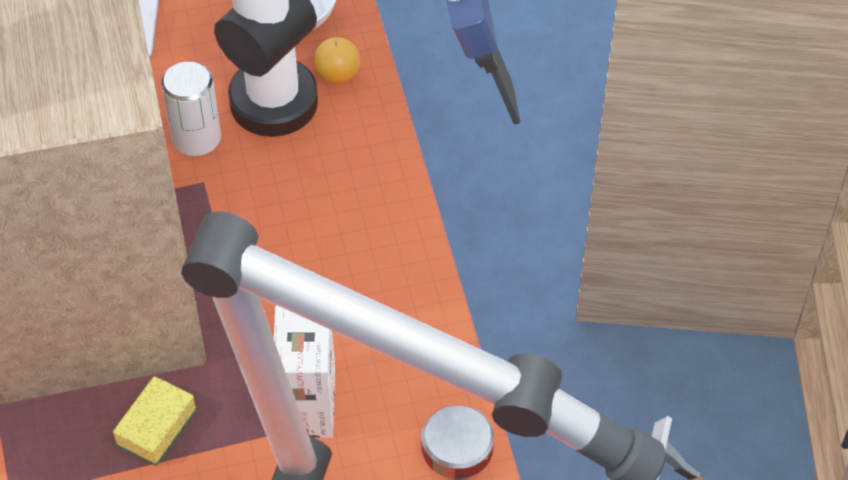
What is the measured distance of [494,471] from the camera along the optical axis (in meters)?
2.06

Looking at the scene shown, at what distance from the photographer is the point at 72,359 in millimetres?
2075

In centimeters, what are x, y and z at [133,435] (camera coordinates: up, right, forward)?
(-22.8, -33.9, 205.0)

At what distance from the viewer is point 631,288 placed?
295.0 centimetres

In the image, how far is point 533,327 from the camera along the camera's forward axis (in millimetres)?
3042

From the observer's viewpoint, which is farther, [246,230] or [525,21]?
[525,21]

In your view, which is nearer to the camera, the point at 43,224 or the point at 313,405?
the point at 43,224

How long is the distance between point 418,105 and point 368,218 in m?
1.08

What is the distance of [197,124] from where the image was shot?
7.487ft

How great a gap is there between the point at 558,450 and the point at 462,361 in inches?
52.18

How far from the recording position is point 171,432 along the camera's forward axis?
2066mm

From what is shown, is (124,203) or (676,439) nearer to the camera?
(124,203)

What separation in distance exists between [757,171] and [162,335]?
40.42 inches

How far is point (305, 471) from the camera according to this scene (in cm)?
186.4

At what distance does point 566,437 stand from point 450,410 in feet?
1.45

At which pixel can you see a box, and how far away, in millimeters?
(308, 369), 1971 millimeters

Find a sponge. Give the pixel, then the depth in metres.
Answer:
(155, 421), 2.061 metres

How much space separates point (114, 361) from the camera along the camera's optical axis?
209.9 cm

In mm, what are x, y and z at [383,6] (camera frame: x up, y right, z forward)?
(462, -80, 3480)
